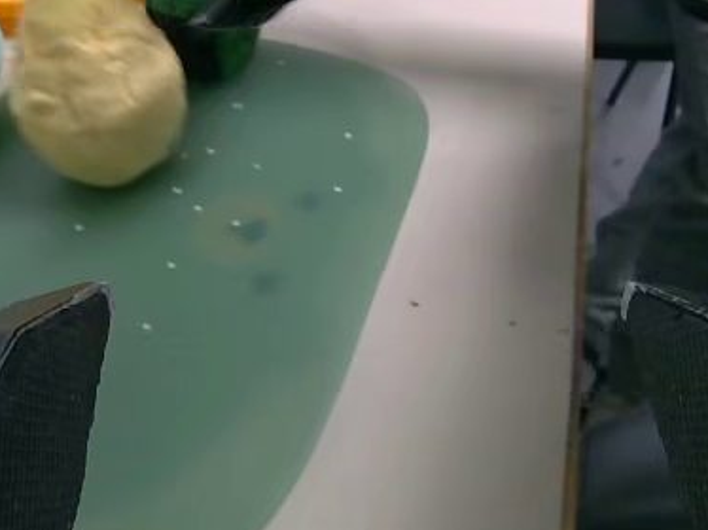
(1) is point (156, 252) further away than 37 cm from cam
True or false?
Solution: false
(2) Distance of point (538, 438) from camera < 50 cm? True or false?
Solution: true
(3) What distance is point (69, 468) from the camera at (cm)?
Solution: about 8.3 cm
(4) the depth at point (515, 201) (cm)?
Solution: about 33.9 cm
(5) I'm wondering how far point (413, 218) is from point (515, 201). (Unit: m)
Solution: about 0.050 m
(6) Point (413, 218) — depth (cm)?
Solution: about 32.3 cm
